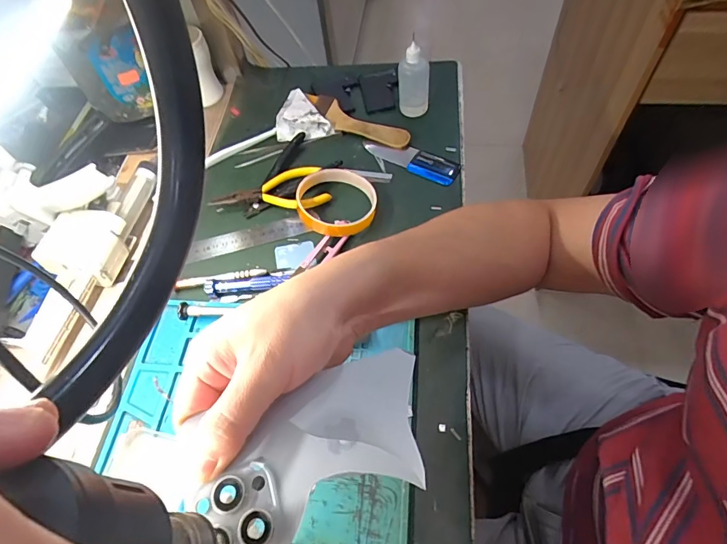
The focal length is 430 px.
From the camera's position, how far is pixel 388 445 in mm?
205

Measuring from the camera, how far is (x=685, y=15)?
1.821 ft

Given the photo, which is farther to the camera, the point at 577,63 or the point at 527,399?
the point at 577,63

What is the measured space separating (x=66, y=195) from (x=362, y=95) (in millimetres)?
358

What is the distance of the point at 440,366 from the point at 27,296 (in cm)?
41.9

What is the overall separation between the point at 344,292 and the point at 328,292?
0.034 feet

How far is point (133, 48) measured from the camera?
0.483 m

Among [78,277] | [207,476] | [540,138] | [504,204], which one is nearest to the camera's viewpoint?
[207,476]

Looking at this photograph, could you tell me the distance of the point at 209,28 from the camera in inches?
21.15

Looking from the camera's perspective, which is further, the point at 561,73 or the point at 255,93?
the point at 561,73

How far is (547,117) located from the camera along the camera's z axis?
1088 mm

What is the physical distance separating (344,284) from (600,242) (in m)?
0.209

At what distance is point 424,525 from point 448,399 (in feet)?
0.301

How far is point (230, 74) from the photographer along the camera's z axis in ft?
1.935

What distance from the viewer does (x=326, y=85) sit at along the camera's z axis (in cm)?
57.6

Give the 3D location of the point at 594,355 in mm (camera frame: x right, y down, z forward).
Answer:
(320, 116, 596)

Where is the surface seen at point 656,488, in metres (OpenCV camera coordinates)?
(0.218, 0.161, 0.319)

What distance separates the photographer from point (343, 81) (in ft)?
1.853

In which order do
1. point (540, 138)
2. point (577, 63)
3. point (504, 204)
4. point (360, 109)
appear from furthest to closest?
point (540, 138), point (577, 63), point (360, 109), point (504, 204)

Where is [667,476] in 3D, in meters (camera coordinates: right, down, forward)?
(0.229, 0.154, 0.323)

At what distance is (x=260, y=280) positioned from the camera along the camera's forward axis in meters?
0.415

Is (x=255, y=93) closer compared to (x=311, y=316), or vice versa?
(x=311, y=316)

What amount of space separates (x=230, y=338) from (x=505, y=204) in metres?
0.251
